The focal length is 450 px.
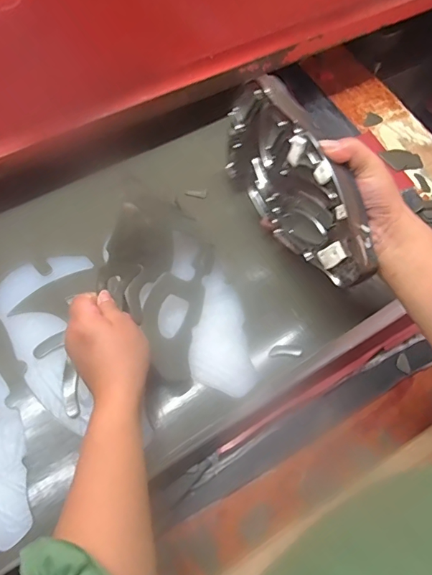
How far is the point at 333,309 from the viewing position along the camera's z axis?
19.58 inches

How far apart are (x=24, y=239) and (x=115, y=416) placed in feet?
0.893

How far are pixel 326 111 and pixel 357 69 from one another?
0.424ft

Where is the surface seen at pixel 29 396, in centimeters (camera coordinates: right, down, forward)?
(-18.4, 10.8, 44.0)

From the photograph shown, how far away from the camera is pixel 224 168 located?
1.775ft

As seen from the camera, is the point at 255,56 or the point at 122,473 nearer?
the point at 122,473

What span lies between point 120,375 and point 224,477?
0.525 ft

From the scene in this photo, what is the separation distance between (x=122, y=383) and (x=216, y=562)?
0.655 ft

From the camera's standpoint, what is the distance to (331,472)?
446 mm

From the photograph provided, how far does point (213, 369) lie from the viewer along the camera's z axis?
463 millimetres

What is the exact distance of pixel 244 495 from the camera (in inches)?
17.48

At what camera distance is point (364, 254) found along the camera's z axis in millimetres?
395

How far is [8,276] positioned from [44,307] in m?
0.063

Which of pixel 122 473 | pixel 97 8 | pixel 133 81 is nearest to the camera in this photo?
pixel 122 473

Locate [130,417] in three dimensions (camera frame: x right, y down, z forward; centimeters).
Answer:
(-7.0, 10.8, 37.0)

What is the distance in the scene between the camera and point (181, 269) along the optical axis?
0.477 m

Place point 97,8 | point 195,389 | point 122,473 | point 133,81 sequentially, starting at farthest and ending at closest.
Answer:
point 133,81
point 97,8
point 195,389
point 122,473

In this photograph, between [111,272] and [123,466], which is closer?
[123,466]

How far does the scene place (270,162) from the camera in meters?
0.470

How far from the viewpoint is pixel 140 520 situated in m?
0.322

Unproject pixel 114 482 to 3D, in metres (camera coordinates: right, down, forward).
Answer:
(-0.074, 0.143, 0.328)

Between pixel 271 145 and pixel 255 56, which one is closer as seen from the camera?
pixel 271 145

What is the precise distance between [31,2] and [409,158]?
1.725 ft
